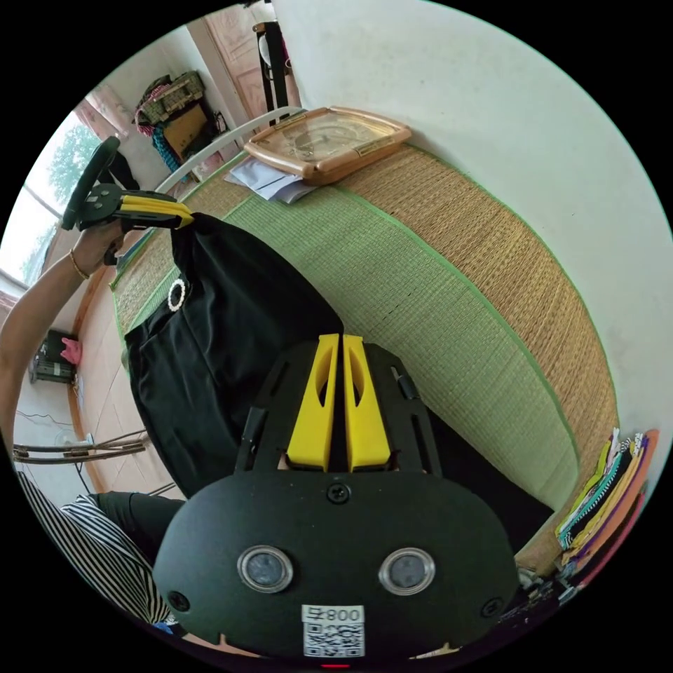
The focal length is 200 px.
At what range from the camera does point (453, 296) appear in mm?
333

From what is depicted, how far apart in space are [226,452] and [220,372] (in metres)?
0.15

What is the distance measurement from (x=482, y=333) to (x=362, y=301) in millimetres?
240

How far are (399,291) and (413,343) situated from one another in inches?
3.90

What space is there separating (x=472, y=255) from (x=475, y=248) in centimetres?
2.3

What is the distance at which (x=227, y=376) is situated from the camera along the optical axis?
1.077 feet

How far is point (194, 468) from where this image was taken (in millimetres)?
309

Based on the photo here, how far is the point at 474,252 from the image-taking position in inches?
13.41

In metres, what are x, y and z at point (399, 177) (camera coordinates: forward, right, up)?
(0.391, 0.155, 0.425)

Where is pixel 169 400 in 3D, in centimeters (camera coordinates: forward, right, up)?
(34.1, -39.1, -13.2)

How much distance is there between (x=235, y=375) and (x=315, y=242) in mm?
310

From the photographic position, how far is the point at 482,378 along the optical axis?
305 millimetres

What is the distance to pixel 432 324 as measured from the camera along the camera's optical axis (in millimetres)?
332

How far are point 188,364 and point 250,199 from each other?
46.7cm

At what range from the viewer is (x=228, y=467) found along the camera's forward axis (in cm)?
29.7

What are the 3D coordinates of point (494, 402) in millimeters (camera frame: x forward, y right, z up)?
(295, 291, -113)

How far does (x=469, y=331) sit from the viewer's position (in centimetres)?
32.2

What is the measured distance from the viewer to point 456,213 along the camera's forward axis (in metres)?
0.36
